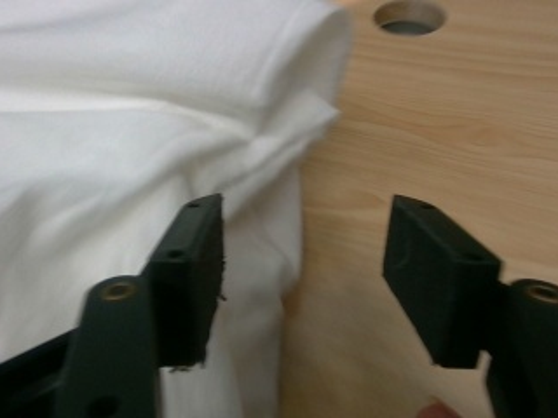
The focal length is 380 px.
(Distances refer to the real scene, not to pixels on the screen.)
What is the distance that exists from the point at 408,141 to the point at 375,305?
9.5 cm

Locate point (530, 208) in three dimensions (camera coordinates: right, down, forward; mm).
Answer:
(114, 0, 174)

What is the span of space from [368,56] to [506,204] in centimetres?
13.1

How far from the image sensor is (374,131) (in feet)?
0.692

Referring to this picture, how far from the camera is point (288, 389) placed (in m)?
0.138

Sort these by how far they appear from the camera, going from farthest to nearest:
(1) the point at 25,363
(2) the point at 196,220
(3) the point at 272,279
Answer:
(3) the point at 272,279 > (2) the point at 196,220 > (1) the point at 25,363

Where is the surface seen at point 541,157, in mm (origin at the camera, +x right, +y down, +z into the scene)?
(129, -25, 190)

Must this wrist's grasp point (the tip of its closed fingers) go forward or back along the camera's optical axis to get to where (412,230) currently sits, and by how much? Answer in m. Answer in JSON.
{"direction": "back", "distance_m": 0.024}

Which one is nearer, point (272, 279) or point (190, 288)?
point (190, 288)

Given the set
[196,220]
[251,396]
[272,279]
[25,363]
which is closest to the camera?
[25,363]

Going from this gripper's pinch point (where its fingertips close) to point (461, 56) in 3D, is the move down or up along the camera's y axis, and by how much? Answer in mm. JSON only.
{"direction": "up", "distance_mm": 103}

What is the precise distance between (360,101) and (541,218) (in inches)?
4.36

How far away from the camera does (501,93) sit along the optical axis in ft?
0.717

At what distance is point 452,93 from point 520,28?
0.083m

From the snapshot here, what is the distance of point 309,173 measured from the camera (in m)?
0.197

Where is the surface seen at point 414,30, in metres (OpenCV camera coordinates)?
(0.096, -0.127, 0.270)

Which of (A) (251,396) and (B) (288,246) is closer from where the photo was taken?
(A) (251,396)

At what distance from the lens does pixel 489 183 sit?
0.184 m

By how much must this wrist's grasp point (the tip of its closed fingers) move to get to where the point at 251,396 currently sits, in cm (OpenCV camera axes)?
(-1.4, 5.3, 0.7)

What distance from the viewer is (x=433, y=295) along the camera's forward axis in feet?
0.255

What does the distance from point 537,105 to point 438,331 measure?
192 mm

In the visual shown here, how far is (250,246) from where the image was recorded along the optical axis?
16.5cm

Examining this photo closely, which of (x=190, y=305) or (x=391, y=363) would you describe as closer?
(x=190, y=305)

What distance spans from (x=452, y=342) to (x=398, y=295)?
0.066ft

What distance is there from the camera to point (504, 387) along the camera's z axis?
63mm

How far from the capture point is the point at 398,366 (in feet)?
0.466

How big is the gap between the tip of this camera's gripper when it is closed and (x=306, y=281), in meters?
0.058
